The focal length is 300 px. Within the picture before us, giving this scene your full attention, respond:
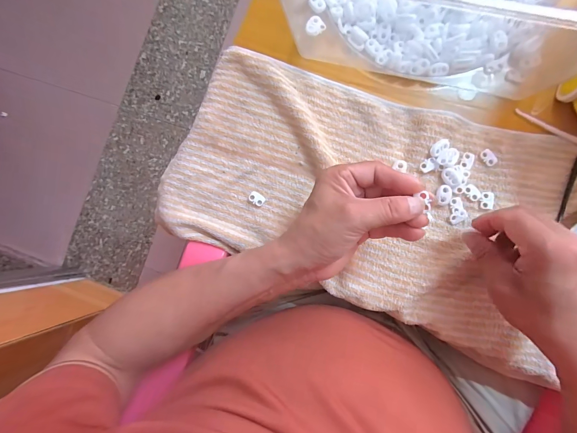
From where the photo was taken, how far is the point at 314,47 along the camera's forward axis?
343mm

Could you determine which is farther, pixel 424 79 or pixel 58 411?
pixel 424 79

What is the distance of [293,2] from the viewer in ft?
1.082

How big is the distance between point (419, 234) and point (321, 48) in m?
0.240

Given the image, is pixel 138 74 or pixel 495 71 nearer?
pixel 495 71

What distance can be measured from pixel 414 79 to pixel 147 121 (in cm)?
83.2

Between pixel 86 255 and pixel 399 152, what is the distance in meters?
0.931

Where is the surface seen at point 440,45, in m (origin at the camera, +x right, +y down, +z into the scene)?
(0.163, -0.184, 0.321)

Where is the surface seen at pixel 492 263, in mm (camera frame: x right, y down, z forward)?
(180, 41, 262)

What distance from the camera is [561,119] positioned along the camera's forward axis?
1.069 ft

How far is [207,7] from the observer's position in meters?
0.935

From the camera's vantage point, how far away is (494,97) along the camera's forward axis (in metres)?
0.327

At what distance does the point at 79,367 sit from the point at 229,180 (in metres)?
0.224

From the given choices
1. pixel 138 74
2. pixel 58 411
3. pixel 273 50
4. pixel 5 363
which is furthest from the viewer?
pixel 138 74

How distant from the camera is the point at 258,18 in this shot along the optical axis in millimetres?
363

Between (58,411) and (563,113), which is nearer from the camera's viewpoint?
(58,411)

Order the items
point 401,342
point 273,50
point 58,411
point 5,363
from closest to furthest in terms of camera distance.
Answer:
point 58,411, point 401,342, point 273,50, point 5,363

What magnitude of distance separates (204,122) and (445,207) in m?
0.290

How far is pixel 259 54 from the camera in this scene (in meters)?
0.352

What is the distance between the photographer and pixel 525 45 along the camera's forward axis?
0.307m

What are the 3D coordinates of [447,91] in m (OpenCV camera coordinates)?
(0.178, -0.140, 0.334)

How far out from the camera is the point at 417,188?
9.60 inches

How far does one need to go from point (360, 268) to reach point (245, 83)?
0.255m
